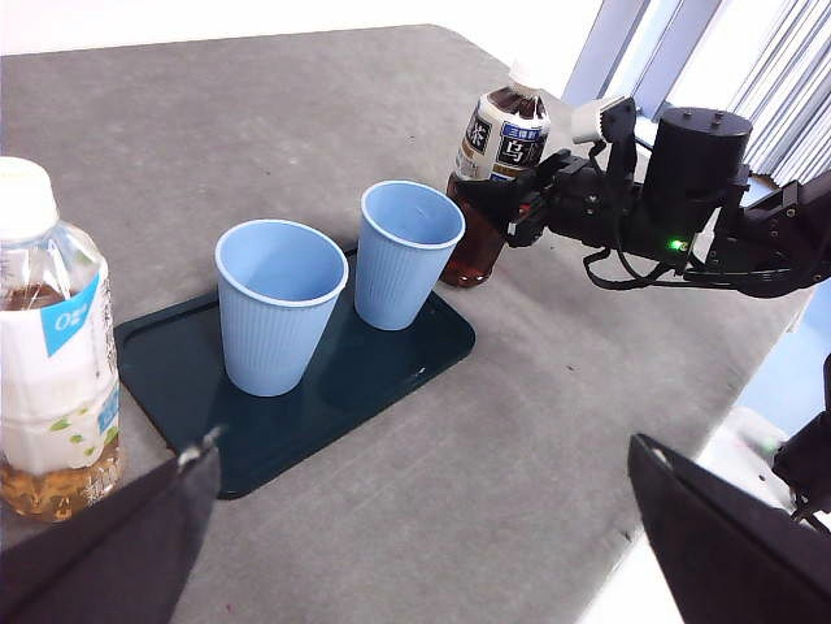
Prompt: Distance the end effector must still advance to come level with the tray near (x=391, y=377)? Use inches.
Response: 13 in

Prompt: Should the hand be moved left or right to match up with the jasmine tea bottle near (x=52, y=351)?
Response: Left

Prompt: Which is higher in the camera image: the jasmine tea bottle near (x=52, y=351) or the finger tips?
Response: The jasmine tea bottle near (x=52, y=351)

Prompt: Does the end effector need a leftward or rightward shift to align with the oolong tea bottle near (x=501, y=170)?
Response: Right

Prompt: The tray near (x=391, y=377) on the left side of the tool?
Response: Yep

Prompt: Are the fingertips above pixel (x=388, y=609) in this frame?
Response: Yep

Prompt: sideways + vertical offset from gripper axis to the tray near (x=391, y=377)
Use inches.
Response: 1 in left, 6 in down

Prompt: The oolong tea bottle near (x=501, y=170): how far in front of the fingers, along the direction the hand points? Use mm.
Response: 414 mm

